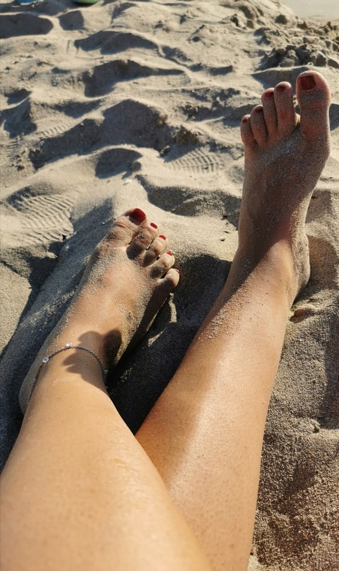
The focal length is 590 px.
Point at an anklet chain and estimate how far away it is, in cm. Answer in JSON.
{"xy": [65, 349], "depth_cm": 65.2}
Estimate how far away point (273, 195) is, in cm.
77.9
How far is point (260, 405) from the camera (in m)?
0.606
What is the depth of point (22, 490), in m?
0.486
